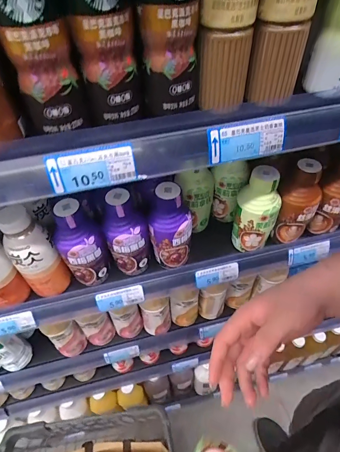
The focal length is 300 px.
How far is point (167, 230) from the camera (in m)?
0.435
